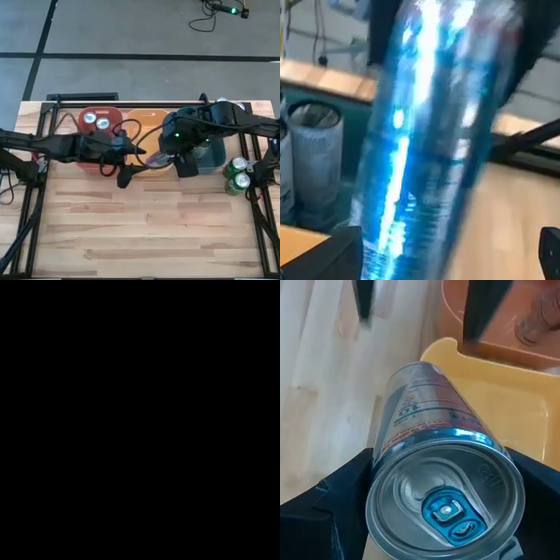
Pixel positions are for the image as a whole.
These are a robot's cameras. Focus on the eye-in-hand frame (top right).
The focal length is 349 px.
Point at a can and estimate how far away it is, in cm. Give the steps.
Position in the image: (435, 144)
Endpoints: (367, 135), (484, 164)
Span in pixels = √((484 - 367)² + (164 - 135)²) = 121 px
Actual span ≈ 4.7 cm
Distance = focal length × actual span / span in pixels = 349 × 4.7 / 121 = 13.6 cm
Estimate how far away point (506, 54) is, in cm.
12.4
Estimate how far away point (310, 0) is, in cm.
319.7
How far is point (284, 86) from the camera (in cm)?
63.4
